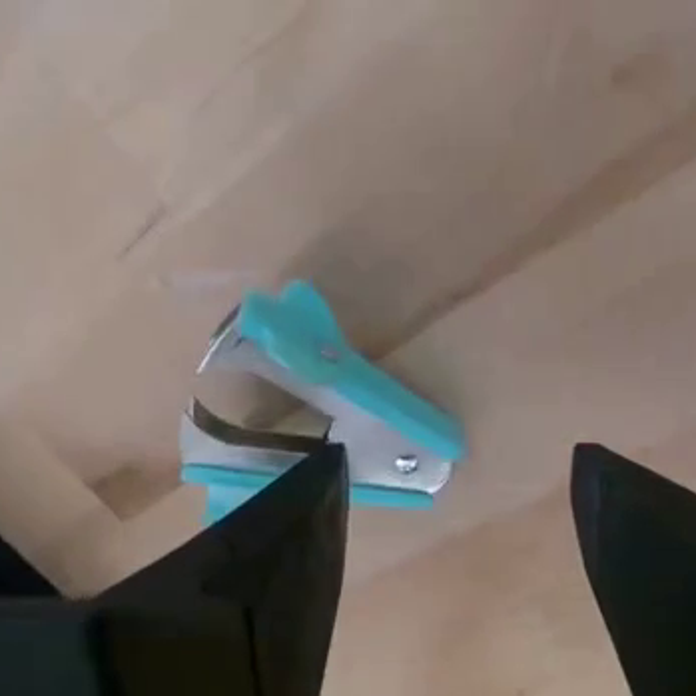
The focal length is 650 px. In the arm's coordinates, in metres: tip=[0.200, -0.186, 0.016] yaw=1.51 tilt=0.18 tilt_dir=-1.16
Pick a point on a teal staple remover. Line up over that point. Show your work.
Teal staple remover: at (328, 407)
Going straight down, the gripper lands at: (479, 388)
Offset right in the image ≈ -0.029 m
Offset up in the image ≈ 0.002 m
Image right, in the arm's axes = (cos(yaw), sin(yaw)) = (cos(1.51), sin(1.51)) = (0.061, 0.998)
Image up, in the arm's axes = (-sin(yaw), cos(yaw)) = (-0.998, 0.061)
Move = offset right × image right + offset up × image up = -0.029 × (0.061, 0.998) + 0.002 × (-0.998, 0.061) = (-0.004, -0.029) m
New position = tip + move = (0.200, -0.186) + (-0.004, -0.029) = (0.196, -0.215) m
Length of the move = √((-0.004)² + (-0.029)²) = 0.029 m
Lined up before moving (within 0.02 m)? 0.029 ≥ 0.02, so no
